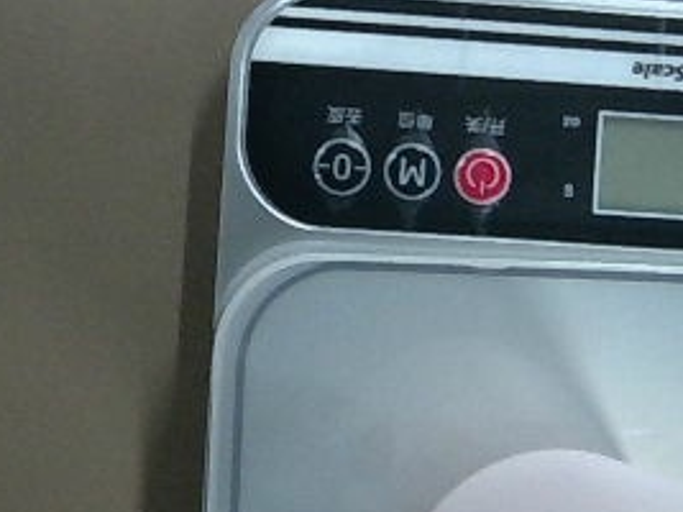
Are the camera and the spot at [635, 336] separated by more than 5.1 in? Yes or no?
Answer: Yes
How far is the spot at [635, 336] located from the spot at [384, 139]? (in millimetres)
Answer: 64 mm
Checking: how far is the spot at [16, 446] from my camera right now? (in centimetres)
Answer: Estimated at 26.2 cm.
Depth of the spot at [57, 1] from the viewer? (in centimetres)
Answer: Its depth is about 25.6 cm.
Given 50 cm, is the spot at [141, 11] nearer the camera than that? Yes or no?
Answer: Yes
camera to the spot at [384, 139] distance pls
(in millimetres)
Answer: 244 mm.
